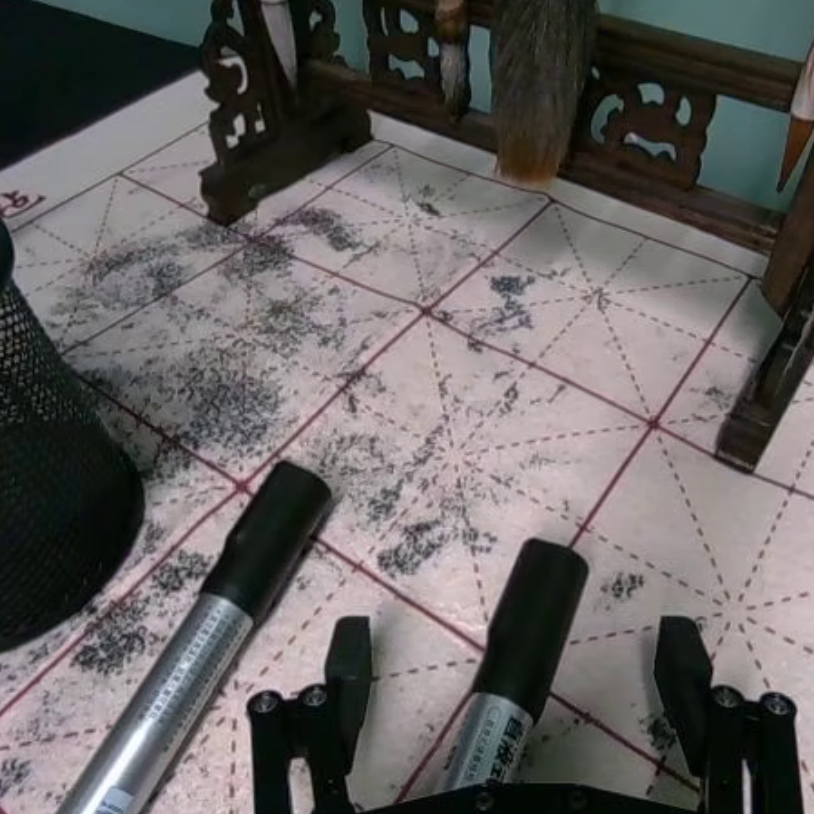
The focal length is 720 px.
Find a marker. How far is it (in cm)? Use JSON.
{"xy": [265, 541], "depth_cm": 20.5}
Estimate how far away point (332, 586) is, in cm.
21.3
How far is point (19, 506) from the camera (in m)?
0.18
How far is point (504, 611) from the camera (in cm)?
18.9
